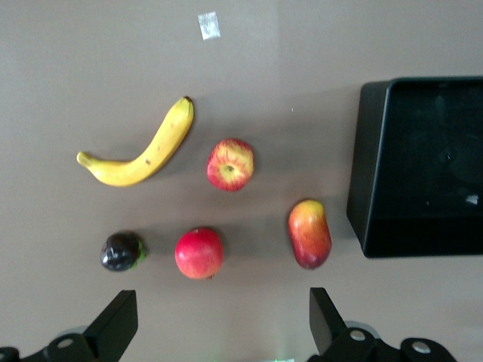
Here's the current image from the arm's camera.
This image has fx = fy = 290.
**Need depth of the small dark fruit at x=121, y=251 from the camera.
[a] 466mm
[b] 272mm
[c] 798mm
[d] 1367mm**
[a] 466mm

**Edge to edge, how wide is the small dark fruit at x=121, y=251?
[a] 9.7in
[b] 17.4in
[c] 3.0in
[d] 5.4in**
[c] 3.0in

